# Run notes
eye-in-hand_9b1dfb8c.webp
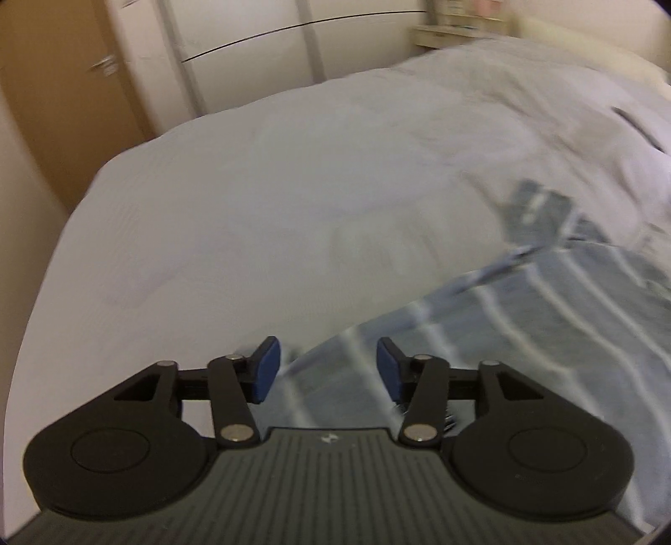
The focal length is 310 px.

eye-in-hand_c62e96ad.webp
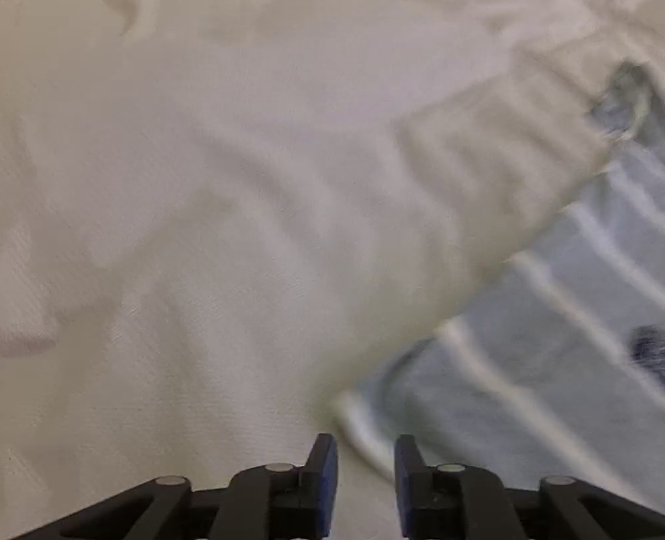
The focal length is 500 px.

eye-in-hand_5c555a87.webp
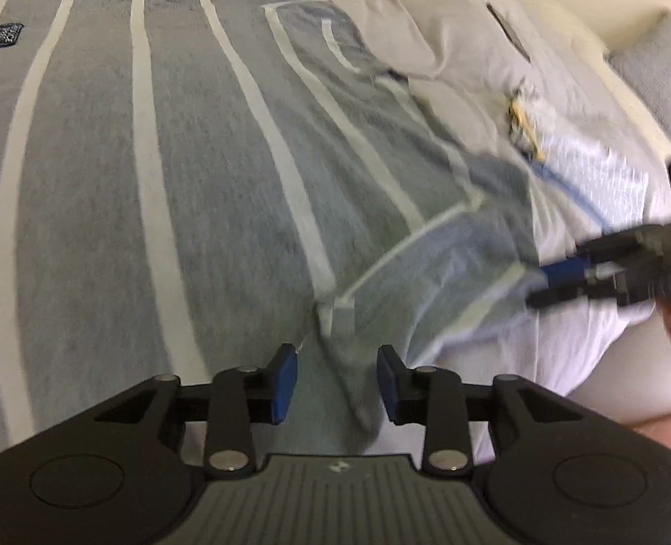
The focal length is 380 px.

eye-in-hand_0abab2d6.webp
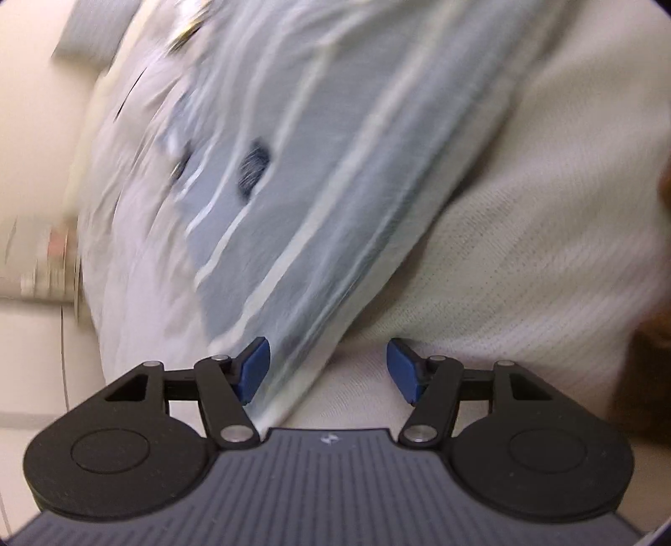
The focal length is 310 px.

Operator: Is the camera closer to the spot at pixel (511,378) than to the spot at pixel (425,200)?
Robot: Yep.
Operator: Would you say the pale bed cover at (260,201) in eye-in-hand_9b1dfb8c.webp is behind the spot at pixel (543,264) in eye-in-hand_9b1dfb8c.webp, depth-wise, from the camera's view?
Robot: Yep.
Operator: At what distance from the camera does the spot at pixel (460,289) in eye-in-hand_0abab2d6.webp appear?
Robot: About 107 mm.
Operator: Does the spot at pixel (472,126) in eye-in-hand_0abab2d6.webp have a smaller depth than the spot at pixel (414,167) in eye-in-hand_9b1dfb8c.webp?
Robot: Yep.
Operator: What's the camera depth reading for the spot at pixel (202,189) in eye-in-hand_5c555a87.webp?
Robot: About 176 mm.
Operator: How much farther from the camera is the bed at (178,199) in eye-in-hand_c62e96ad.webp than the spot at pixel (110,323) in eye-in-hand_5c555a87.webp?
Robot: 184 mm.
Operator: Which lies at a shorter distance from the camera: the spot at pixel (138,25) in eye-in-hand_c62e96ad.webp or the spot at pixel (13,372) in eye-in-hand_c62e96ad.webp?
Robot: The spot at pixel (13,372) in eye-in-hand_c62e96ad.webp.
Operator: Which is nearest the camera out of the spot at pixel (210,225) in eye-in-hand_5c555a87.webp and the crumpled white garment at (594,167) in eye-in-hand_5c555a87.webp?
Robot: The spot at pixel (210,225) in eye-in-hand_5c555a87.webp.
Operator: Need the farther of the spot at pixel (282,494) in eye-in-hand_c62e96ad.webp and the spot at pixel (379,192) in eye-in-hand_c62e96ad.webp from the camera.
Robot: The spot at pixel (379,192) in eye-in-hand_c62e96ad.webp.
